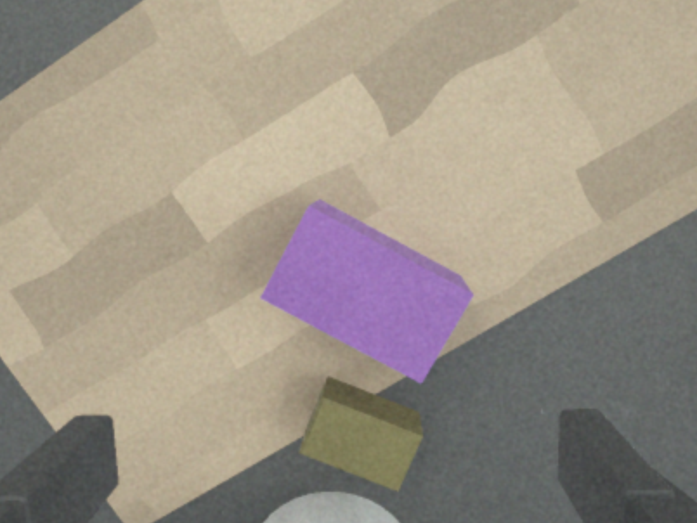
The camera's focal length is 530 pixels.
Operator: What's the distance to the surface at (354,172) from the camera position (centimetres)? Number only.
Robot: 24.1
Operator: Camera distance of the block @ (368,290) (centimetres)? Number only.
Robot: 21.4
Operator: Give me the depth of the surface at (156,122). (in centimetres) Number only.
Robot: 24.3
Operator: From where this photo was taken, how far away is the surface at (448,284) (centimetres)? Number only.
Robot: 21.2
Operator: Give me the range from the camera to the surface at (94,245). (in centimetres) Number only.
Robot: 25.6
Operator: Calculate the distance from the block @ (368,290) to the surface at (633,115). (in centimetres) Number only.
Robot: 14.2
Operator: Report the depth value at the surface at (685,11). (in centimetres) Number only.
Robot: 21.9
Operator: Determine whether the surface at (633,115) is located at a distance greater than 9.6 centimetres from the camera. Write 1 for yes and 0 for no.
Robot: 1
